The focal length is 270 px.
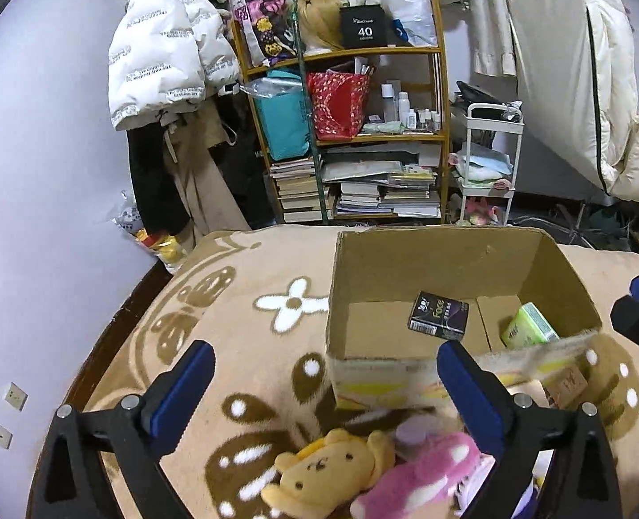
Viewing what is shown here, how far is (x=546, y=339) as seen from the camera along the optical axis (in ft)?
0.62

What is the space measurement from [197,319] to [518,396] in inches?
15.94

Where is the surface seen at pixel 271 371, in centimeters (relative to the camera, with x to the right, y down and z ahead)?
(-5.4, 12.3, 28.1)

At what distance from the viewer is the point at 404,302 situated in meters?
0.32

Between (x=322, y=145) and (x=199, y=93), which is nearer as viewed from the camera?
(x=199, y=93)

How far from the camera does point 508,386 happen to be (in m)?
0.18

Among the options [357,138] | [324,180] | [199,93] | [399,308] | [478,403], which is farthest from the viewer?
[324,180]

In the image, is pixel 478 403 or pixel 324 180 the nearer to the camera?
pixel 478 403

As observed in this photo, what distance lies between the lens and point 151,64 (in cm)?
50.0

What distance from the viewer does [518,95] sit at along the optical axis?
0.70 m

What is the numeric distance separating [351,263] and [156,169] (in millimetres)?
868

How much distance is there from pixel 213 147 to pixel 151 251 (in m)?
0.54

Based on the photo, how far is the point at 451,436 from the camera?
0.546ft

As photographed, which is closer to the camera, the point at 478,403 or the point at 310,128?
the point at 478,403

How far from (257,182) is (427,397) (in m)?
1.07

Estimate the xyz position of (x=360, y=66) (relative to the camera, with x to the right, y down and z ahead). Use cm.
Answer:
(13.1, -63.9, 73.6)

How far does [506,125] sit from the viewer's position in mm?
599

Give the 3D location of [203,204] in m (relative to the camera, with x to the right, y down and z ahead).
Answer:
(-0.469, -0.221, 1.029)

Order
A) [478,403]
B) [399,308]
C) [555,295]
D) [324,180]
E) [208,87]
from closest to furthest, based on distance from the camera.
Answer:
1. [478,403]
2. [555,295]
3. [399,308]
4. [208,87]
5. [324,180]

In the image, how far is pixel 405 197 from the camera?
1034 mm

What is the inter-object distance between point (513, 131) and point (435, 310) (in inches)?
27.72

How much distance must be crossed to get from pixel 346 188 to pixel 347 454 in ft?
3.21

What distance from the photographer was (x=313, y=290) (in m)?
0.37
